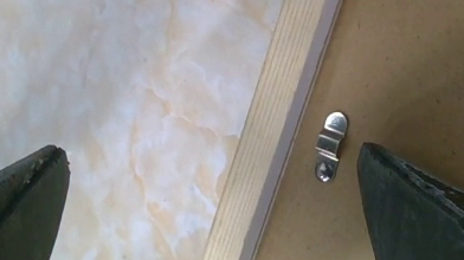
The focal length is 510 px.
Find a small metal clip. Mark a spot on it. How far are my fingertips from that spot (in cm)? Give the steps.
Where the fingertips would meet: pixel (212, 155), depth: about 14.9 cm
Small metal clip: pixel (333, 141), depth: about 16.1 cm
Forward = object depth - fingertip depth = 16.1 - 14.9 = 1.2 cm
Right of the fingertips: about 3.8 cm
Down from the fingertips: about -0.3 cm
Total distance = sqrt(forward^2 + right^2 + down^2) = sqrt(1.2^2 + 3.8^2 + (-0.3)^2) = 4.0 cm
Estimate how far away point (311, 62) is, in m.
0.163
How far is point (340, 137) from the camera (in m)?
0.160
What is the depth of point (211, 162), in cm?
20.7
